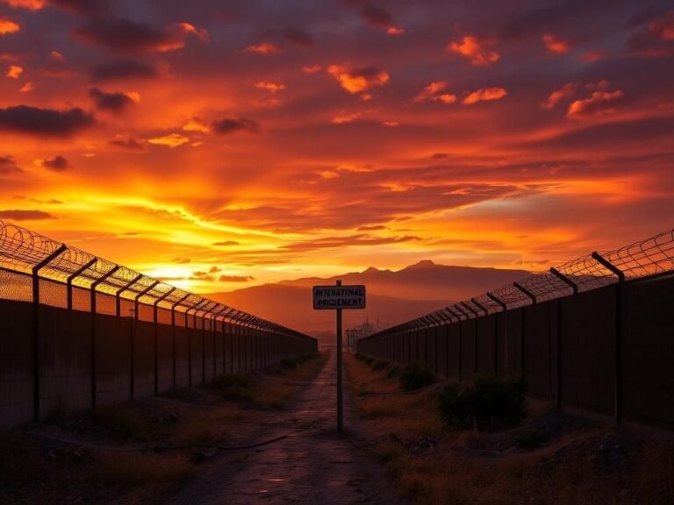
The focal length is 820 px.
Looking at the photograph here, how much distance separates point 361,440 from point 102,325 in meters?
6.88

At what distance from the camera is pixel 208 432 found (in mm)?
17141

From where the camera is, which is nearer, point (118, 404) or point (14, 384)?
point (14, 384)

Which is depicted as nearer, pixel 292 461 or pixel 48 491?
pixel 48 491

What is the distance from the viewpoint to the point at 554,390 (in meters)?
17.2

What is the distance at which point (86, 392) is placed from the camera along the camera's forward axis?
58.4 ft

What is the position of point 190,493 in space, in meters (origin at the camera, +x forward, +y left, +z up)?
(10.99, 1.97, -3.23)

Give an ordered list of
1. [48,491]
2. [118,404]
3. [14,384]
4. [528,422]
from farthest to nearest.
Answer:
[118,404]
[528,422]
[14,384]
[48,491]

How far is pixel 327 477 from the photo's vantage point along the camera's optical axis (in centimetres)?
1211

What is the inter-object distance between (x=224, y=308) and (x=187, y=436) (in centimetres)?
2037

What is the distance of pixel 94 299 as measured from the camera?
18.9m

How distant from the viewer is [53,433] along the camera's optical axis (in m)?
14.3

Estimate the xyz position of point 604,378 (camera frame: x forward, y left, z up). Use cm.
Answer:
(1375, -448, -211)

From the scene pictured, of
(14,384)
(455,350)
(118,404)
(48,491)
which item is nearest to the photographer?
(48,491)

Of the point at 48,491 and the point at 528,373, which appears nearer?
the point at 48,491

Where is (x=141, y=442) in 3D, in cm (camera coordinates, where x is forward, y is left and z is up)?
(1667, 397, -386)

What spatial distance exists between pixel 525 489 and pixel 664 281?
3.53 meters

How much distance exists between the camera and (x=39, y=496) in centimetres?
1049

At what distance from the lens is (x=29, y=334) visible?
14586 millimetres

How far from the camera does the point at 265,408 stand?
26.2 meters

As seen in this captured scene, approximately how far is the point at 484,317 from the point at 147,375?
10.2 metres

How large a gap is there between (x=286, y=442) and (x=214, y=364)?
810 inches

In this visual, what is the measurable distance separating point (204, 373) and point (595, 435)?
2389cm
